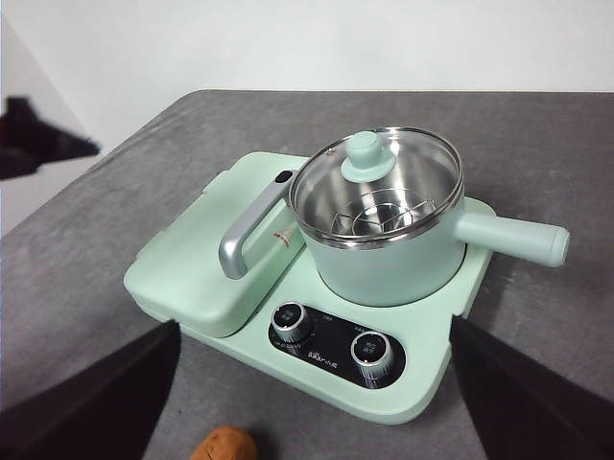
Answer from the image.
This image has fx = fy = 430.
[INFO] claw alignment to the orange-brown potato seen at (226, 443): Left: 7.3 centimetres, down: 22.3 centimetres
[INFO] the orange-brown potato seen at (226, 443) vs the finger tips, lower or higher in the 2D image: Lower
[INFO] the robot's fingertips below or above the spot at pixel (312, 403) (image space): Above
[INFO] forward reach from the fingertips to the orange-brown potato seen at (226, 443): 16.6 centimetres
